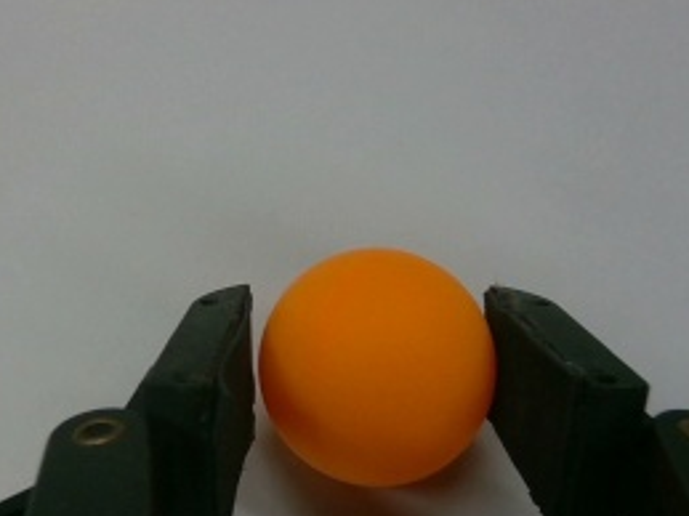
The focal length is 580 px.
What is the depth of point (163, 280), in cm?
13.0
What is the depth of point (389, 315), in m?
0.083
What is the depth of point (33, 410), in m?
0.115
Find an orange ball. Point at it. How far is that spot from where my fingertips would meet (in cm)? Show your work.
Where the fingertips would meet: at (366, 331), depth ≈ 11.2 cm
Orange ball: at (379, 344), depth ≈ 8.1 cm
Ahead = object depth - fingertip depth = 8.1 - 11.2 = -3.1 cm
Right of the fingertips ≈ -0.1 cm
Down from the fingertips ≈ 0.0 cm
Total distance = √(ahead² + right² + down²) = √((-3.1)² + (-0.1)² + 0.0²) = 3.1 cm
